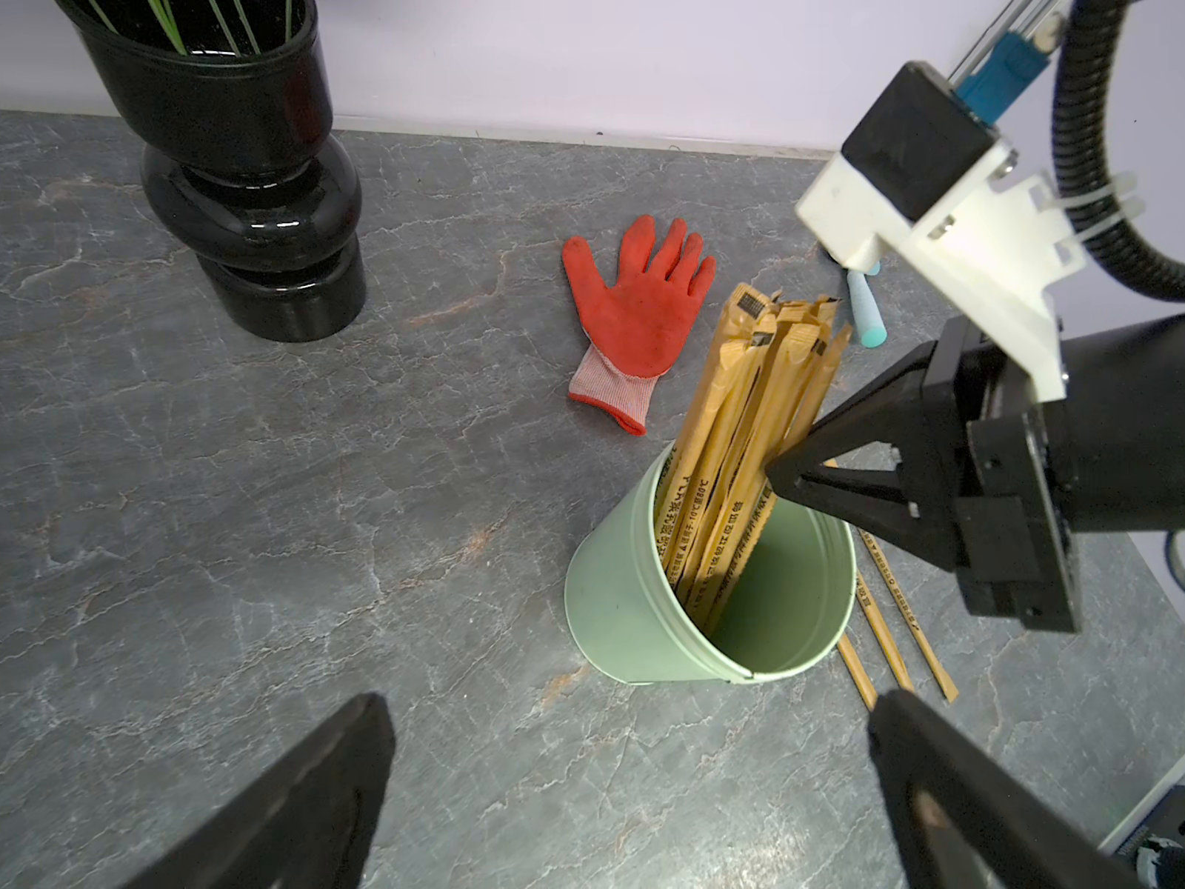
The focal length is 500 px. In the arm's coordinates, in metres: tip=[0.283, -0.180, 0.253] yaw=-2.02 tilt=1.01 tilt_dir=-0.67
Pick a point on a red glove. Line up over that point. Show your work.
Red glove: at (636, 307)
Going straight down, the gripper lands at: (490, 726)
Gap right in the image ≈ 0.088 m
Gap up in the image ≈ 0.306 m
Image right, in the arm's axes = (cos(yaw), sin(yaw)) = (cos(-2.02), sin(-2.02)) = (-0.434, -0.901)
Image up, in the arm's axes = (-sin(yaw), cos(yaw)) = (0.901, -0.434)
Move = gap right × image right + gap up × image up = 0.088 × (-0.434, -0.901) + 0.306 × (0.901, -0.434) = (0.238, -0.212) m
Target = tip + move = (0.283, -0.180) + (0.238, -0.212) = (0.521, -0.392) m
Length of the move = √(0.238² + (-0.212)²) = 0.319 m
Lined up before the move (within 0.02 m)? 0.319 ≥ 0.02, so no
